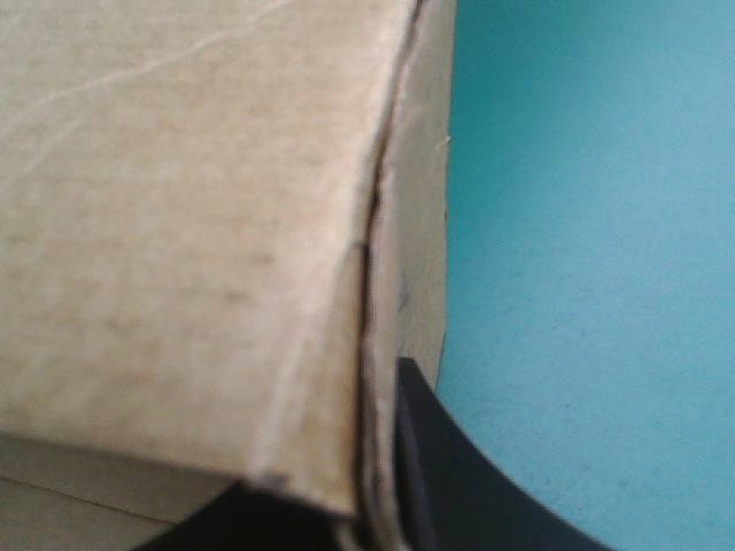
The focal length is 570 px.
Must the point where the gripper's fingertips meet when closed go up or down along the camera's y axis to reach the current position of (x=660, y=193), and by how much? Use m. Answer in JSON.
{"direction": "up", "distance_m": 0.058}

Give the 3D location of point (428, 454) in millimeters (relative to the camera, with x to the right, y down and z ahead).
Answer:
(9, 29, 82)

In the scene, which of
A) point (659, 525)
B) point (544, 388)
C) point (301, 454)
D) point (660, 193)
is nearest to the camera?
point (301, 454)

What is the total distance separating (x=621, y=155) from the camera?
0.281m

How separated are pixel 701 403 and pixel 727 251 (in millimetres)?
71

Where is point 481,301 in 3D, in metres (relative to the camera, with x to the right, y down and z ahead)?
(0.052, 0.023, 0.253)

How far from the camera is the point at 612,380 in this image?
9.04 inches

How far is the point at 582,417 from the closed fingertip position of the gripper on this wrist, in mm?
136

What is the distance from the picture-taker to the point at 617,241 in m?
0.259

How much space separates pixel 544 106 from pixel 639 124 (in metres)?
0.047

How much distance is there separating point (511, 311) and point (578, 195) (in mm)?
69

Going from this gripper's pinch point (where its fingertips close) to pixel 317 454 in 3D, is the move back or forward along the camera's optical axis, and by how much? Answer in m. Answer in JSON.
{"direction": "back", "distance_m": 0.044}

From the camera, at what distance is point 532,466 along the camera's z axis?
0.218 metres

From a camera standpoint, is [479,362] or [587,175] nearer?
[479,362]

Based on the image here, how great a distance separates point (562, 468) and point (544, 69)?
8.21 inches

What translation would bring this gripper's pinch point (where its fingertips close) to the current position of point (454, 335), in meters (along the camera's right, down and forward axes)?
(0.037, 0.006, 0.125)

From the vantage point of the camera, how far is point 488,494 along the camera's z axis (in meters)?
0.072

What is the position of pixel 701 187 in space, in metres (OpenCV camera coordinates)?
(0.156, -0.029, 0.266)

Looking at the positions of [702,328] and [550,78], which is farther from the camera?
[550,78]

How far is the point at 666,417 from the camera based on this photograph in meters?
0.220

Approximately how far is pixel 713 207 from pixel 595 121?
7.0cm

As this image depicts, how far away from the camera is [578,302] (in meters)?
0.247

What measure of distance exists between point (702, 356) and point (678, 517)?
6.3cm

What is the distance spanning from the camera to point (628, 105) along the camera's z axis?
0.295m

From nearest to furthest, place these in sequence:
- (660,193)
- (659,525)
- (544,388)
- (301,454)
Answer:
(301,454) → (659,525) → (544,388) → (660,193)

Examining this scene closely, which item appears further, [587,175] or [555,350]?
[587,175]

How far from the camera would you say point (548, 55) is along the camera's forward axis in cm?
31.9
